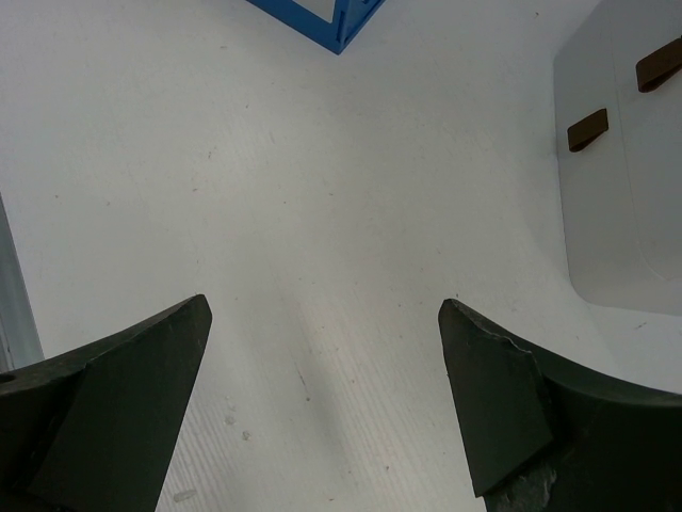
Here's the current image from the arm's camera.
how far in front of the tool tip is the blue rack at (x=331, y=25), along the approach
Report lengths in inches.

12.3 inches

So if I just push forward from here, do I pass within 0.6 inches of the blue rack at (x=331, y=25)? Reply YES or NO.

NO

